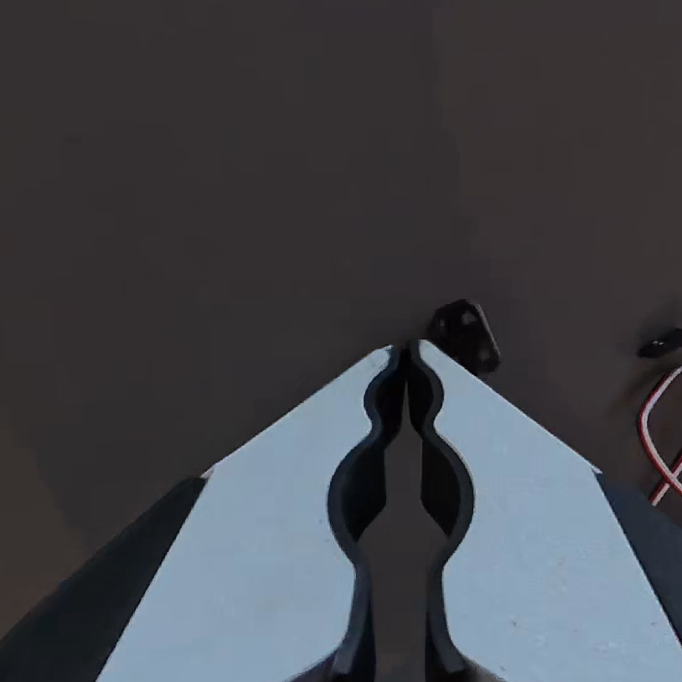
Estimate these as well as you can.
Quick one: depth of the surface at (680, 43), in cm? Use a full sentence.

The z-distance from the camera to the surface at (680, 43) is 17.5 cm.

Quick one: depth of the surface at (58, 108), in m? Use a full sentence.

In camera coordinates, the surface at (58, 108) has a depth of 0.133 m.

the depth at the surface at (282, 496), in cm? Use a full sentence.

The range from the camera to the surface at (282, 496) is 9.2 cm.

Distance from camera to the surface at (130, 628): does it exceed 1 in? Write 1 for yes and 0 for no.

1

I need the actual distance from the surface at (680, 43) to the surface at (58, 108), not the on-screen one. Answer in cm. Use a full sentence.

In the real scene, the surface at (680, 43) and the surface at (58, 108) are separated by 14.9 cm, point to point.

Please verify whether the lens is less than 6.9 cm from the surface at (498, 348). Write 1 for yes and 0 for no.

0

